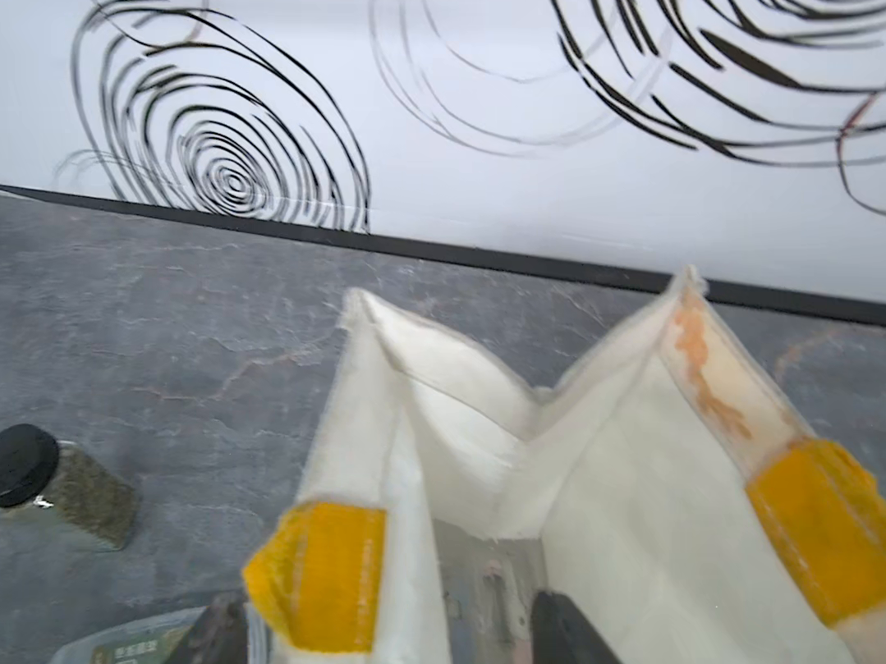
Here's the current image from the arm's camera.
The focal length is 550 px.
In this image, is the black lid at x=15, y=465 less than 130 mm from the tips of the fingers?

no

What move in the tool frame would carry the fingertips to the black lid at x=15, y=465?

left by 212 mm; down by 124 mm; forward by 175 mm

